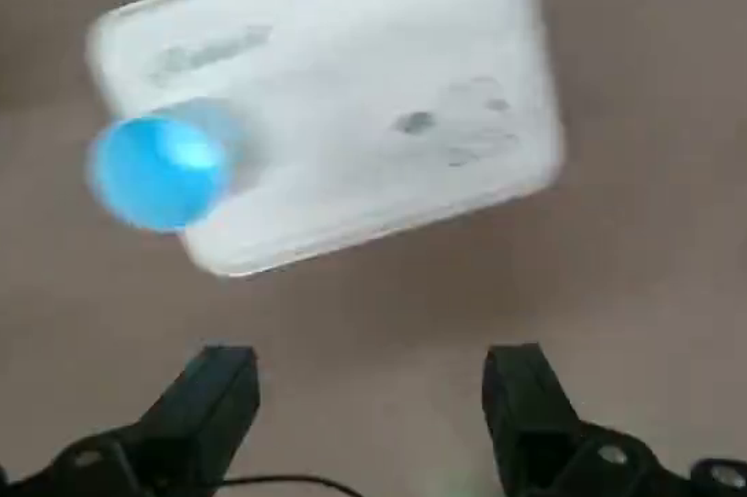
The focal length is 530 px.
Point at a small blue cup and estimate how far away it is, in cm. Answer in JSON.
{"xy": [158, 166], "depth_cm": 35.6}
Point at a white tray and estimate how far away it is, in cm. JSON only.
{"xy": [379, 48], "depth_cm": 38.7}
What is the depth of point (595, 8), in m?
0.39
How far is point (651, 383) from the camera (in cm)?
53.2
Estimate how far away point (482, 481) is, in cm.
56.9
